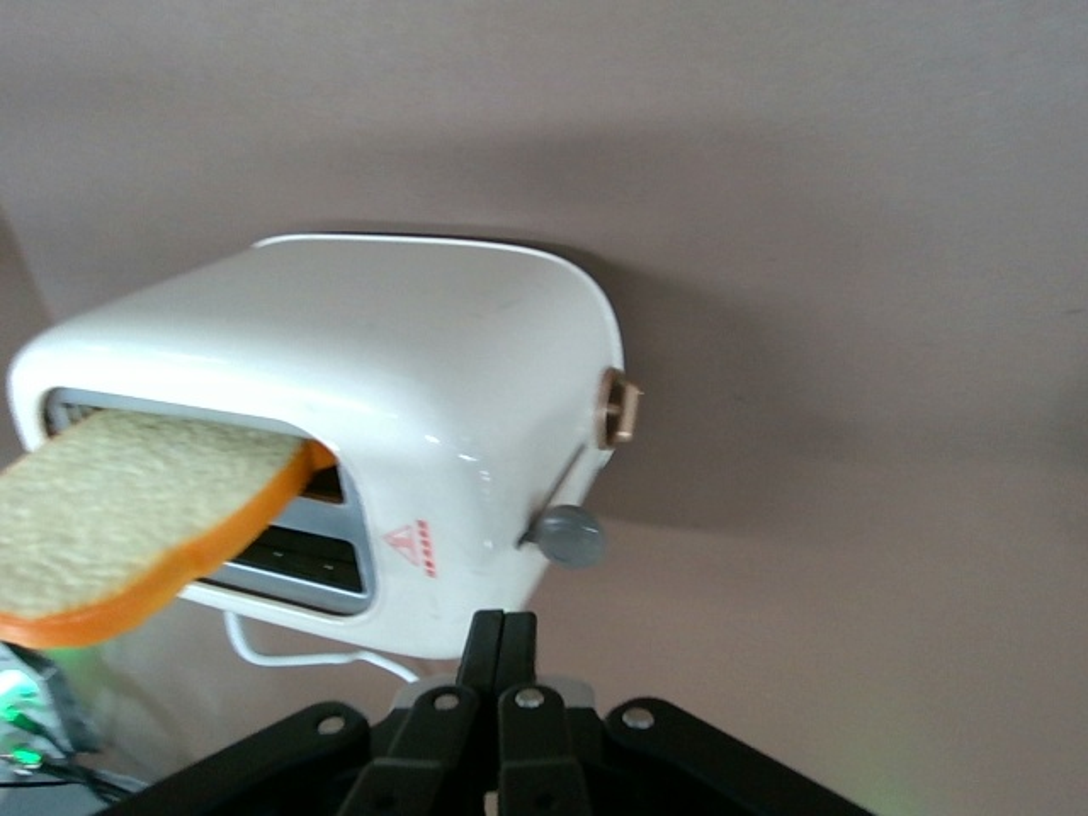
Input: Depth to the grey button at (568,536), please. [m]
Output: 0.225 meters, roughly.
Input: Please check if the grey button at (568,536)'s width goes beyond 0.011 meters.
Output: Yes.
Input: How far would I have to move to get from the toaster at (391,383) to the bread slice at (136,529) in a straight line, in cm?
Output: 10.1 centimeters
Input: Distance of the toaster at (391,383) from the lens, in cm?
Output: Around 20.8 centimeters.
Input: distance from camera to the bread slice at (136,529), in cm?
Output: 21.7 centimeters, roughly.
